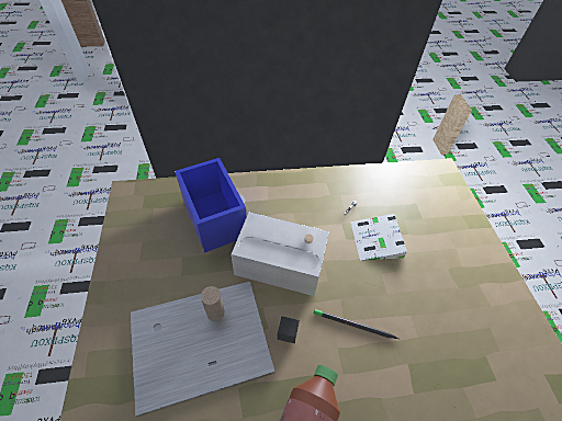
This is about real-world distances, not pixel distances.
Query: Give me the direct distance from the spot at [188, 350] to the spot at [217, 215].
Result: about 203 mm
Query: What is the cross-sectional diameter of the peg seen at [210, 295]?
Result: about 27 mm
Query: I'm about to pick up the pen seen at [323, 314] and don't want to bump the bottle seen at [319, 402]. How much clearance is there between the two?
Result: about 83 mm
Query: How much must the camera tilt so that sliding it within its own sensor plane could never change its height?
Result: about 38 degrees
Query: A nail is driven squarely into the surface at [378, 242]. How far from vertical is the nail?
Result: about 15 degrees
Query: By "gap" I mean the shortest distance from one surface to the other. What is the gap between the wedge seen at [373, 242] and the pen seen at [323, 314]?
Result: about 114 mm
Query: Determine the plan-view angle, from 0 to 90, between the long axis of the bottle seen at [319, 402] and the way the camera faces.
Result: about 24 degrees
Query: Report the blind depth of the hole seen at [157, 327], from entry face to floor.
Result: about 4 mm
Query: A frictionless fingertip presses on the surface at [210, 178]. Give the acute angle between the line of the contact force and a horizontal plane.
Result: about 0 degrees
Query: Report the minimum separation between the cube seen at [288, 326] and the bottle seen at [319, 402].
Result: about 48 mm
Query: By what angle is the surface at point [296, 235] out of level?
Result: about 0 degrees
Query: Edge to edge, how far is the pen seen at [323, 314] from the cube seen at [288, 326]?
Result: about 31 mm
